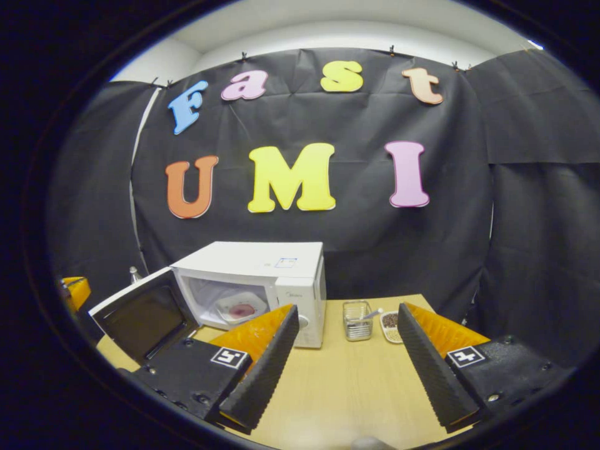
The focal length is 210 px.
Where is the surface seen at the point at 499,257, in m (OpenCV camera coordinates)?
(0.834, 0.155, 0.516)

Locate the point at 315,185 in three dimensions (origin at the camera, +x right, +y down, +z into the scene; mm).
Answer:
(57, -172, 750)

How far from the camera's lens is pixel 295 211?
0.78m

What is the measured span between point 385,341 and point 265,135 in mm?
929

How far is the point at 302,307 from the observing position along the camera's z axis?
0.40 m

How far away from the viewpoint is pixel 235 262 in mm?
529

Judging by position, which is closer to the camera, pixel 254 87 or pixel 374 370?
pixel 374 370

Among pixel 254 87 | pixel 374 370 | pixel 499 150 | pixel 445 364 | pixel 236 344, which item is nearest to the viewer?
pixel 445 364

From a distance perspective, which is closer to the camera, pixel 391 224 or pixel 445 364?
pixel 445 364

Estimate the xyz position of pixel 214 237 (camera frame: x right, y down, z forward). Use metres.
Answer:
(-0.386, 0.061, 0.831)

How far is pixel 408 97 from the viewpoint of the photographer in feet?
1.94

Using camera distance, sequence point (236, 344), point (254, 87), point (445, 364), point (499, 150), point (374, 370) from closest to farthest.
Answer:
point (445, 364), point (236, 344), point (374, 370), point (499, 150), point (254, 87)

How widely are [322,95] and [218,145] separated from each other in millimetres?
495

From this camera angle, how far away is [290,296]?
402 mm

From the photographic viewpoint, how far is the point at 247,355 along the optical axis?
7.1 centimetres

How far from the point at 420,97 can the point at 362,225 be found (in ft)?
2.34

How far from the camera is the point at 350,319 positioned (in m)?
0.50

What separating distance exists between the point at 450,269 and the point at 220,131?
4.002 feet

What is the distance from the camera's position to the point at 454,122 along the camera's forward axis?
1.821ft

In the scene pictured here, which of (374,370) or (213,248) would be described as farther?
(213,248)

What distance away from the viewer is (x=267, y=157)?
75.5 centimetres

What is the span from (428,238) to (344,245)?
0.35 m

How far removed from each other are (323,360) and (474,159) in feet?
3.31
